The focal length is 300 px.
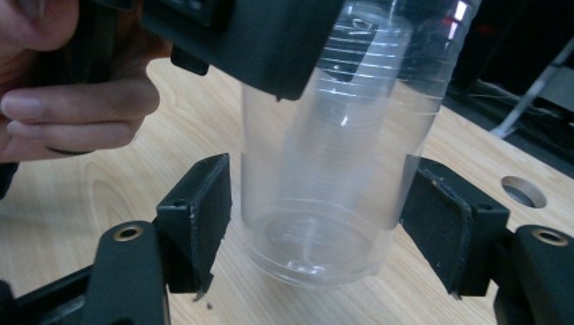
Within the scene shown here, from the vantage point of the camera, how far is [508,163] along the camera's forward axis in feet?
1.27

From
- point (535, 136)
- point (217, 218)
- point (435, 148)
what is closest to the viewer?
point (217, 218)

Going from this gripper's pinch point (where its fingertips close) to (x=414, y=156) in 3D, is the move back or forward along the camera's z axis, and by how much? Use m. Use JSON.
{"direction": "back", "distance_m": 0.026}

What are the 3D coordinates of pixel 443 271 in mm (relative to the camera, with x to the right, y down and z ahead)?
(44, 31, 82)

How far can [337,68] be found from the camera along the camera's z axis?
0.291 ft

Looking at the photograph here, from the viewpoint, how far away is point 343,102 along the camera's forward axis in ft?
0.30

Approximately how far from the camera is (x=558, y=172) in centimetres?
38.5

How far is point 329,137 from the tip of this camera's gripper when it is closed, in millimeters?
21

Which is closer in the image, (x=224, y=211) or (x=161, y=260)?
(x=161, y=260)

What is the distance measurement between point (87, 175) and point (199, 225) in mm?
275

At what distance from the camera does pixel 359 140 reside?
98 millimetres

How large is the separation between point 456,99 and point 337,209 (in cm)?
194.7

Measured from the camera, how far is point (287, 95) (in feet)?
0.21

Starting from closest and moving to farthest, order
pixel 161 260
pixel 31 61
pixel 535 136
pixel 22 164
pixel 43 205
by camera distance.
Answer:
pixel 161 260 → pixel 31 61 → pixel 43 205 → pixel 22 164 → pixel 535 136

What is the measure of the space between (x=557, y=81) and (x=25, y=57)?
1.78m

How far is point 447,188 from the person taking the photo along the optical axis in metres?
0.08

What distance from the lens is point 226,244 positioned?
10.05 inches

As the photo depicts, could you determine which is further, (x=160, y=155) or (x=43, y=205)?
(x=160, y=155)

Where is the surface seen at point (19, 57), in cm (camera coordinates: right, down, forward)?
(-11.8, -4.6, 13.0)

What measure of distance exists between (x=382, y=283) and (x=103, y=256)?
23.6 centimetres

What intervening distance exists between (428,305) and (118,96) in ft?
0.87

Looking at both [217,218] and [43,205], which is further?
[43,205]

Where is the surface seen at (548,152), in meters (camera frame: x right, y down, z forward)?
(1.339, -0.050, 1.490)

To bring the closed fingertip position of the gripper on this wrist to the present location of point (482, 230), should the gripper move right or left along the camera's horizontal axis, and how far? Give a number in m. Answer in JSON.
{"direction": "right", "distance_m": 0.039}

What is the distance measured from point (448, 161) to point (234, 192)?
272 millimetres

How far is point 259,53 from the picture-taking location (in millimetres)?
56

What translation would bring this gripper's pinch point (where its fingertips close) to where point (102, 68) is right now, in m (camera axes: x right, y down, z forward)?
(-0.099, -0.053, 0.031)
